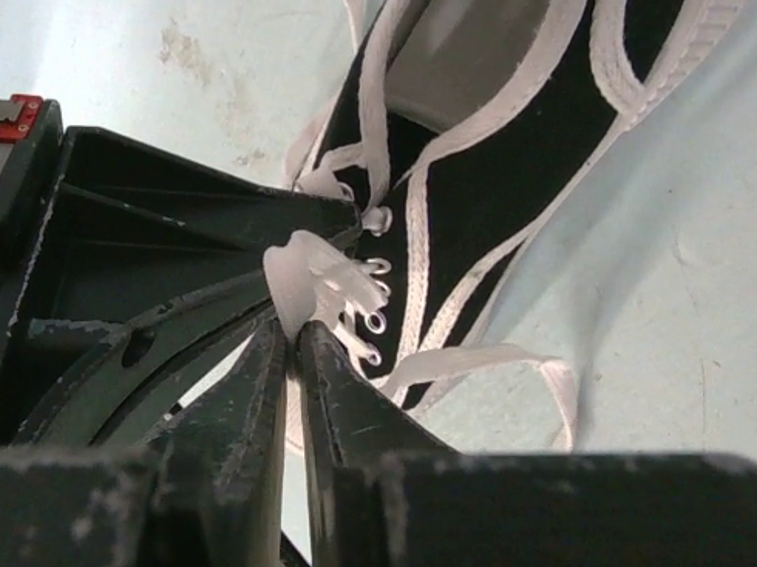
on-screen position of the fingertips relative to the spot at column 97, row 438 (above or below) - above
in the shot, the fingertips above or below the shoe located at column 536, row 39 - below
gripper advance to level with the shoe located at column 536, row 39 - 4.8 centimetres
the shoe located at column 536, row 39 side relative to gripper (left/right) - right
